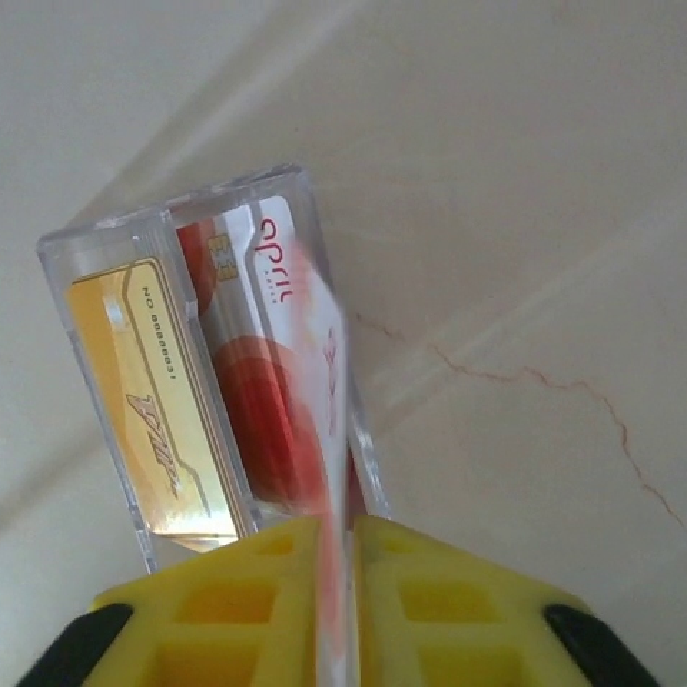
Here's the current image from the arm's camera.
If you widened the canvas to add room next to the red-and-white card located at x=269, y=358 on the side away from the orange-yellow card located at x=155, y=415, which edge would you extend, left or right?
right
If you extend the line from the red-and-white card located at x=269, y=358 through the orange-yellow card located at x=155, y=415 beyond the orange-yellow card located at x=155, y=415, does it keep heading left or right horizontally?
left
